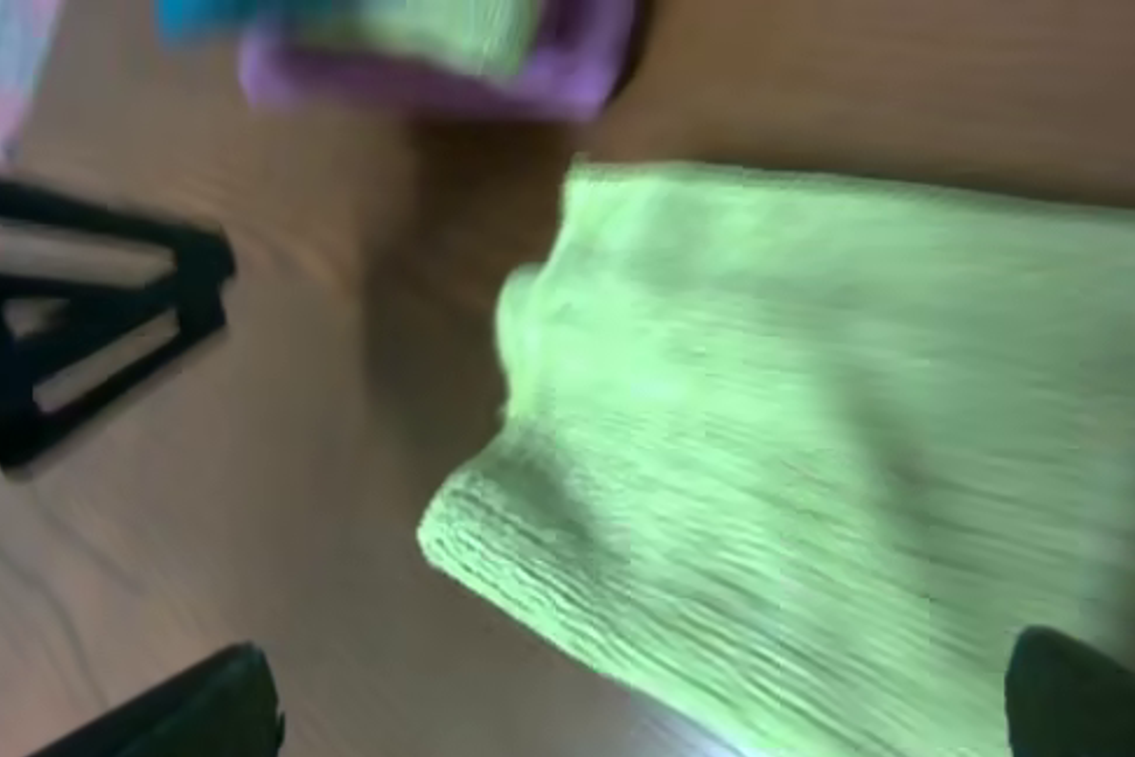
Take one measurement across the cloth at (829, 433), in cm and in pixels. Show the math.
Real size ≈ 13.1 cm
Endpoints: (703, 722), (937, 190)
Size in the image = √((937 − 703)² + (722 − 190)²) = 581 px
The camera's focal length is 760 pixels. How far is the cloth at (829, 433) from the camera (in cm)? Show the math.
Depth = focal length × real size ÷ size in the image = 760 × 13.1 ÷ 581 = 17.1 cm
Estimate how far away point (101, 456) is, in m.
0.436
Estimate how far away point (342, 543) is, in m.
0.298
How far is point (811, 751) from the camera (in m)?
0.166
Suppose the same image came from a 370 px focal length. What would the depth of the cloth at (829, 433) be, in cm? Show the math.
Depth = focal length × real size ÷ size in the image = 370 × 13.1 ÷ 581 = 8.3 cm
